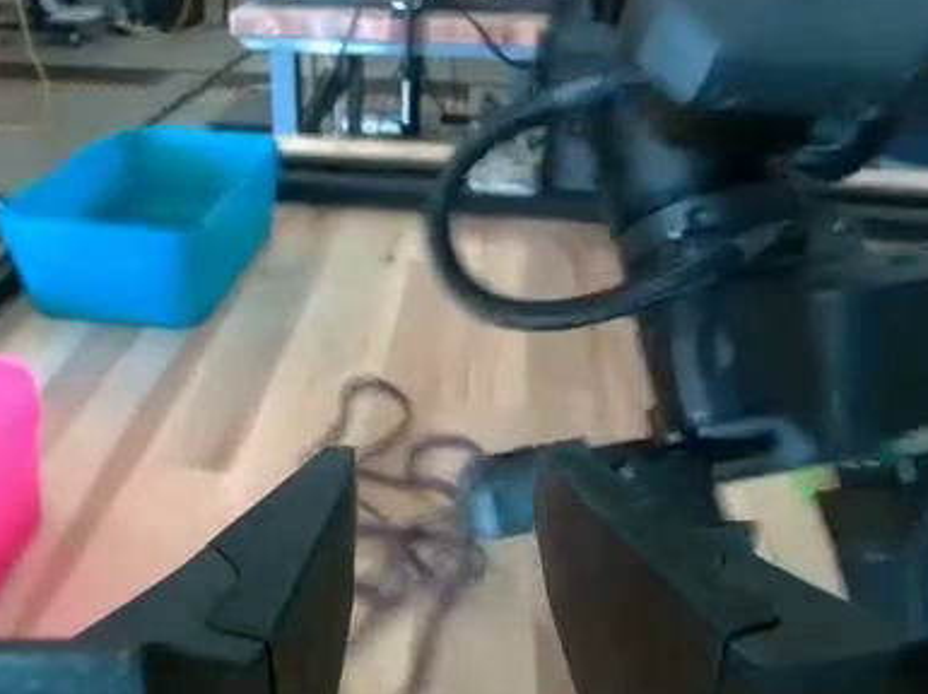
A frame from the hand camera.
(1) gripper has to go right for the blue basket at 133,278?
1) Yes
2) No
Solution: 2
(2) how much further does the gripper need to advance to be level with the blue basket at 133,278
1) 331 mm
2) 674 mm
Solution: 1
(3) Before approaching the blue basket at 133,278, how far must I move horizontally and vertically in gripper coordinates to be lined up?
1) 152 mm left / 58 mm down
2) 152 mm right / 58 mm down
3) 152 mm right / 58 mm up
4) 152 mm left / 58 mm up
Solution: 1
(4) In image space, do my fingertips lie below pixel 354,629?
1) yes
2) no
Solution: 2
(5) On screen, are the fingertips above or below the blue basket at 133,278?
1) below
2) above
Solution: 1
